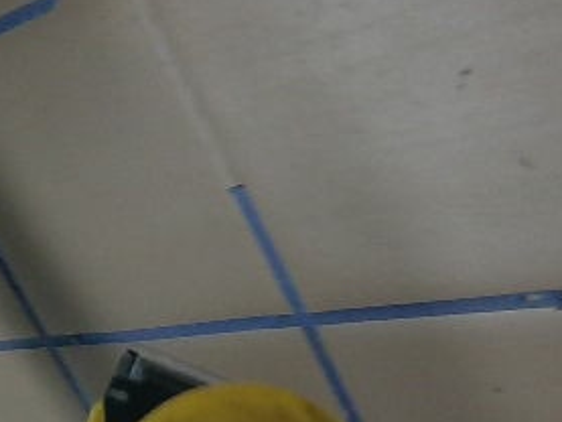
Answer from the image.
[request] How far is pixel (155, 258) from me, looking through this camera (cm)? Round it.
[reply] I'd estimate 62 centimetres.
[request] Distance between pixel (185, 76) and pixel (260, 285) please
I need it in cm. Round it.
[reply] It's about 14 centimetres.
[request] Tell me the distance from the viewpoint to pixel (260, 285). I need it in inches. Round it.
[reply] That's 23 inches.
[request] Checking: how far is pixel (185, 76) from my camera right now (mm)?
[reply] Its depth is about 526 millimetres.
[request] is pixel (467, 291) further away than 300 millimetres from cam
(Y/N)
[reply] Y
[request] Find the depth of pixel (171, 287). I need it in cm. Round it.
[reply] The camera is 63 centimetres from pixel (171, 287).
